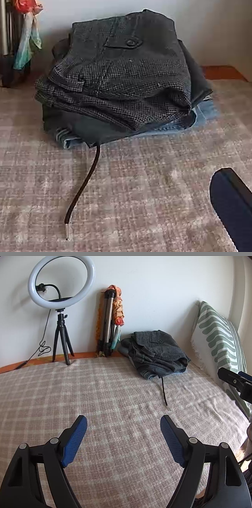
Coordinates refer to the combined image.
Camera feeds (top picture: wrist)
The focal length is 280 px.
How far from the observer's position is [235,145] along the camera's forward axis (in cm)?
42.0

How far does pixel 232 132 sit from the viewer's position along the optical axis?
446mm

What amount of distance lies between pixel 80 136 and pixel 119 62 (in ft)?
0.394

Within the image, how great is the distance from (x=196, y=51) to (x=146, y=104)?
0.323 meters

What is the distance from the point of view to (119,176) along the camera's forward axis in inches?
14.26

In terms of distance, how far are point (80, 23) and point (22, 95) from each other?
173mm

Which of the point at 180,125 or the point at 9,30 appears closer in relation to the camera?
the point at 180,125

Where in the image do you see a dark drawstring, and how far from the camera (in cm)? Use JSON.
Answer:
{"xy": [82, 187], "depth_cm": 33.6}

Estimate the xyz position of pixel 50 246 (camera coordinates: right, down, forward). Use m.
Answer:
(-0.075, 0.130, 0.272)

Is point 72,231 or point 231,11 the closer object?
point 72,231

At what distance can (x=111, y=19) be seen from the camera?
1.650 feet

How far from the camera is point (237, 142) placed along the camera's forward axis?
0.425m

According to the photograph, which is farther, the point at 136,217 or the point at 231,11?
the point at 231,11

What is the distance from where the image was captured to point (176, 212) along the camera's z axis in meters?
0.321

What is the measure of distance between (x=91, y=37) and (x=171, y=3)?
0.205 m

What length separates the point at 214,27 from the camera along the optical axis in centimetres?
60.7

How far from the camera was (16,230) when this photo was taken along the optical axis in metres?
0.280

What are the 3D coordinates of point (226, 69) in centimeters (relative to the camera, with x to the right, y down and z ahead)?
(25.0, -13.1, 65.6)
